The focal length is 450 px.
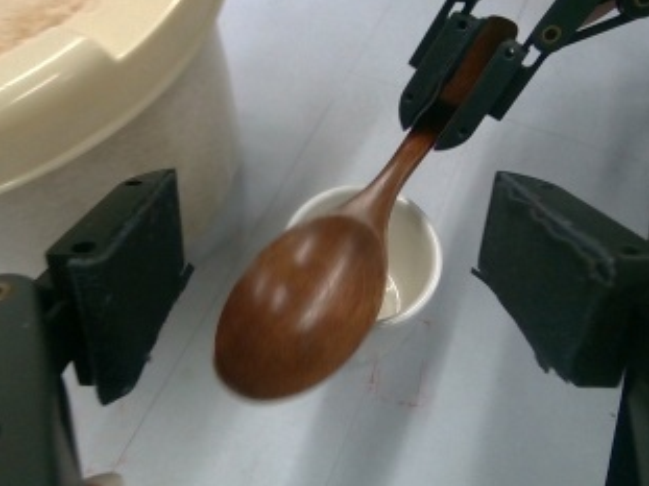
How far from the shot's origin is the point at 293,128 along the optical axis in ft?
0.965

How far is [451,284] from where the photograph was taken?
0.245 meters

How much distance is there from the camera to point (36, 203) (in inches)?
5.82

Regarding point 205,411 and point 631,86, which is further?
point 631,86

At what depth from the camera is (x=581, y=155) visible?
0.924 feet

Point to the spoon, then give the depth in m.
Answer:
(311, 295), 0.115 m

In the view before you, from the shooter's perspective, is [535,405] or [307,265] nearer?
[307,265]

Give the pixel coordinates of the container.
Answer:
[38,107]

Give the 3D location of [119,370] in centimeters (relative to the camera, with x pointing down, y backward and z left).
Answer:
(2.3, -8.1, 3.8)

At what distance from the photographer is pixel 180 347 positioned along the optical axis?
234 mm

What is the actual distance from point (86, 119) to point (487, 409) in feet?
0.674

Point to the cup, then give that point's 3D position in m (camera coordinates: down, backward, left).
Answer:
(403, 257), at (0.006, -0.199, -0.034)

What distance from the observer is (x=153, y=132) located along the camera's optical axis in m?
0.161

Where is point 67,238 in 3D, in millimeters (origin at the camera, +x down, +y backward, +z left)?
(-1, -78, 46)

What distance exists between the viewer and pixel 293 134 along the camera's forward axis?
11.48 inches

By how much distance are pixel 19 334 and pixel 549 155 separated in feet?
0.957

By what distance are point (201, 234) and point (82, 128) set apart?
14.0cm

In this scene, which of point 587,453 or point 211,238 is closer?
point 587,453

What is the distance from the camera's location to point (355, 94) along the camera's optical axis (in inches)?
12.06

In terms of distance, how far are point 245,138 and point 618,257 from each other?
249mm
